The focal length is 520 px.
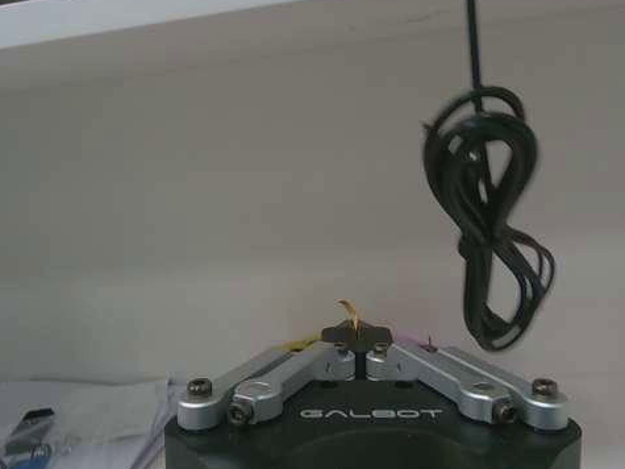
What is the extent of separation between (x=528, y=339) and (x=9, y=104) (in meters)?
0.54

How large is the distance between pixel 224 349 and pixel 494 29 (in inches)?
15.40

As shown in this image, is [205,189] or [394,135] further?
[205,189]

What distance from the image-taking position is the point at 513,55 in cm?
41.0

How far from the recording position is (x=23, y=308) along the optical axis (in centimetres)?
56.0

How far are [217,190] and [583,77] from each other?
1.083ft

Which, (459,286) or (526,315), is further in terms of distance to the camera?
(459,286)

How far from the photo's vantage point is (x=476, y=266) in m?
0.22

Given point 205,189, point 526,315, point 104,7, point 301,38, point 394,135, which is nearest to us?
point 104,7

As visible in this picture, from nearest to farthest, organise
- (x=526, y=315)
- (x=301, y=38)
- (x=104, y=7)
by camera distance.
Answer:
(x=104, y=7) → (x=526, y=315) → (x=301, y=38)

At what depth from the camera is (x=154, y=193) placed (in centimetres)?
49.6

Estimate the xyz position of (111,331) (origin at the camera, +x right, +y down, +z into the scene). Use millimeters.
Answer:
(-211, 102, 550)

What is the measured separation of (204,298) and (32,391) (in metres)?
0.22

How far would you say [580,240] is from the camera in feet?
1.46

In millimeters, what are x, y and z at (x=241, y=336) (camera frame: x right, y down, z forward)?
(-72, 103, 527)

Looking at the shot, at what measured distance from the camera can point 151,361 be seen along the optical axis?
55.3 cm

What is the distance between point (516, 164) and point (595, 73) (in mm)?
294

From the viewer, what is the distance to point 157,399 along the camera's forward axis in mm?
513

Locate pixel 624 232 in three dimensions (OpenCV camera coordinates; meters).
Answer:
(0.271, -0.002, 0.438)

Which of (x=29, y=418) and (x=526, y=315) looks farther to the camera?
(x=29, y=418)

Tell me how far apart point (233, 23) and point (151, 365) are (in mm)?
412

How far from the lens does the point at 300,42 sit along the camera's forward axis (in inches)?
14.49

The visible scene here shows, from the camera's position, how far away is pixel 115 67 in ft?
1.21
